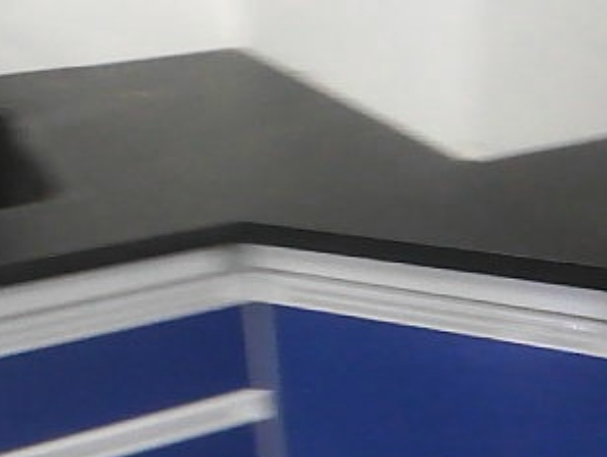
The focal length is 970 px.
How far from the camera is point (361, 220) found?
90.2 cm

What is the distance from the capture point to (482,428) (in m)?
0.879

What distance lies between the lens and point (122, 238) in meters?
0.894

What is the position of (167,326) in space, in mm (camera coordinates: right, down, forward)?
(-131, 95, 931)

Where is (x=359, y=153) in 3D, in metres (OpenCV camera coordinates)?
(0.063, -0.082, 1.076)

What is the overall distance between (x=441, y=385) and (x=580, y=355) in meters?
0.136

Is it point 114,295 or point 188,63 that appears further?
point 188,63

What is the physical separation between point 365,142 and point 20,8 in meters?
0.687

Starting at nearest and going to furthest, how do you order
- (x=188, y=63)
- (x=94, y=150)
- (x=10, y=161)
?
(x=94, y=150) < (x=10, y=161) < (x=188, y=63)

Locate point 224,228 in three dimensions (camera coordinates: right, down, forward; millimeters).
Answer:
(-75, 0, 919)

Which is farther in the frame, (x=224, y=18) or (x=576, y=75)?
(x=224, y=18)

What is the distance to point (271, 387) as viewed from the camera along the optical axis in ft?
3.235

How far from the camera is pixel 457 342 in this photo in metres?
0.862

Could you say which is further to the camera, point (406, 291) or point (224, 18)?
point (224, 18)

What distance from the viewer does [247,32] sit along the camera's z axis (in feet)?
5.261

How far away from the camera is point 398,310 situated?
0.883 m

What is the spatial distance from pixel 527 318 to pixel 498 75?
0.308 metres

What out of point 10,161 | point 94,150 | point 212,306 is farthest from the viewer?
point 10,161

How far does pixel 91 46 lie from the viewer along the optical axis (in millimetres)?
1574

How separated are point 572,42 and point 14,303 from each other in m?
0.633

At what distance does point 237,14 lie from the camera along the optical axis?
1.618 meters

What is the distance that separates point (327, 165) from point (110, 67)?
61.8cm

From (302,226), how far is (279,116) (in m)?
0.362
